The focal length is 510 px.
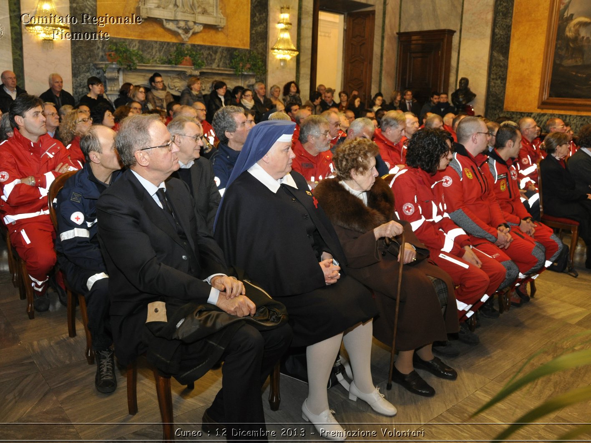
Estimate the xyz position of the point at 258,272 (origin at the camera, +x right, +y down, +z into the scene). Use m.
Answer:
(-0.19, 0.27, 2.67)

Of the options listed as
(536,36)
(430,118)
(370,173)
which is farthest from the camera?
(536,36)

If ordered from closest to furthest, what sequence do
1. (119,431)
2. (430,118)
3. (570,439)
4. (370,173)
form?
1. (570,439)
2. (119,431)
3. (370,173)
4. (430,118)

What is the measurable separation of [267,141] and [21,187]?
7.32 feet

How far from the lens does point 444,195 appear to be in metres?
3.85

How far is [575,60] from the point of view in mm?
12233

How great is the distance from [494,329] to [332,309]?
2.00 m

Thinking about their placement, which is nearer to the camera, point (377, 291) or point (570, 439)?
point (570, 439)

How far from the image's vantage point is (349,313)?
259 centimetres

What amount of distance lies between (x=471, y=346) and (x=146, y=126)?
2.70 m

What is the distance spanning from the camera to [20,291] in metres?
4.08

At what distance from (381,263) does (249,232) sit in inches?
33.2

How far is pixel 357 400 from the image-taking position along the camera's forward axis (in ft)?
9.57

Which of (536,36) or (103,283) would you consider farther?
(536,36)

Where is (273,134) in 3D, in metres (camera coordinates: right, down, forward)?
(-0.12, -0.46, 2.68)

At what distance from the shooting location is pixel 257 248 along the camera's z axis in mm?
2645

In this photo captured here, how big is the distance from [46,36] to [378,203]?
784cm

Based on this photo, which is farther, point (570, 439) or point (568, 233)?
point (568, 233)

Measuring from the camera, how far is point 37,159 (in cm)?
416

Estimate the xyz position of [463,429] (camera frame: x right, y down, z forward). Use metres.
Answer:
(0.89, 1.10, 2.69)

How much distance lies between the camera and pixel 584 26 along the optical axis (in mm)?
11959

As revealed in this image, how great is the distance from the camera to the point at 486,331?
3.92m

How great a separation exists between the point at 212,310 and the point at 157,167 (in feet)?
2.40
